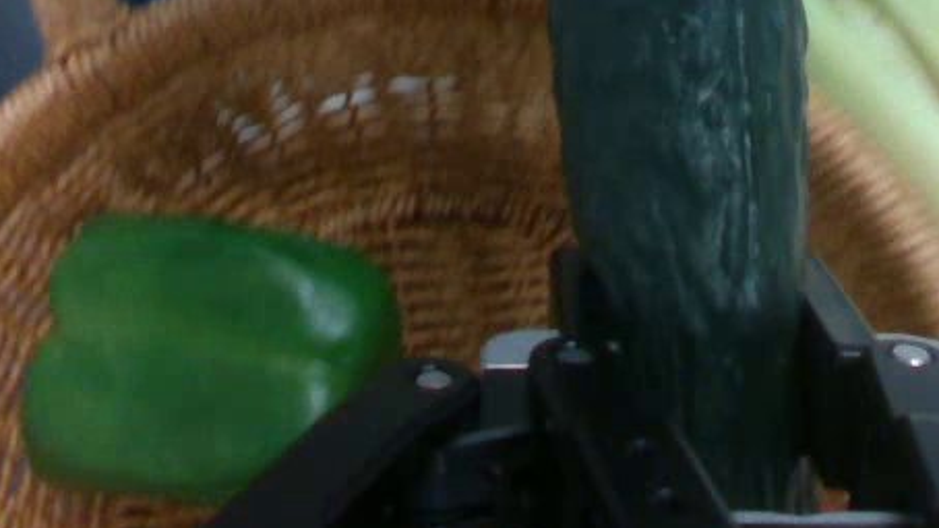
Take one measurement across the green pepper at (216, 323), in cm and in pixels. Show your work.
Physical span: about 6.0 cm
Opposite edges: (196, 503), (228, 225)
Apparent span = sqrt((228 - 196)^2 + (503 - 225)^2) = 280 px
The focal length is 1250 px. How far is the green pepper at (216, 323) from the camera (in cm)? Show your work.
Depth = focal length * physical span / apparent span = 1250 * 6.0 / 280 = 26.8 cm
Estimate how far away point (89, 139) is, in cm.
30.8
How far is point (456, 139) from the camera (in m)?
0.329
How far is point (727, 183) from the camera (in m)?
0.150
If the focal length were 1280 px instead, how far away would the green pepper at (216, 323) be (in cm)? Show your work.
Depth = focal length * physical span / apparent span = 1280 * 6.0 / 280 = 27.4 cm
